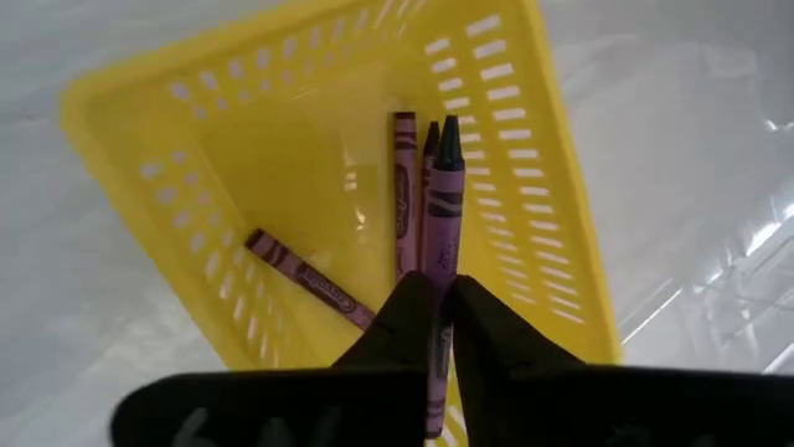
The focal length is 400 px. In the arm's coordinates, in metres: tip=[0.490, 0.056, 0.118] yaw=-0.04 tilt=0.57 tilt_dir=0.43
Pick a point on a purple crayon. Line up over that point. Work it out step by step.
Purple crayon: at (444, 199)
Where the gripper would land: (349, 256)
Error right in the image ≈ -0.005 m (measured parallel to the ground, though from here the point appears right of the landing spot)
Error up in the image ≈ 0.027 m
Image right, in the arm's axes = (cos(yaw), sin(yaw)) = (cos(-0.04), sin(-0.04)) = (0.999, -0.040)
Image up, in the arm's axes = (-sin(yaw), cos(yaw)) = (0.040, 0.999)
Move = error right * image right + error up * image up = -0.005 * (0.999, -0.040) + 0.027 * (0.040, 0.999) = (-0.004, 0.027) m
New position = tip + move = (0.490, 0.056) + (-0.004, 0.027) = (0.486, 0.083) m
Length of the move = sqrt((-0.004)^2 + 0.027^2) = 0.027 m
Lined up already (within 0.02 m)? 0.027 >= 0.02, so no
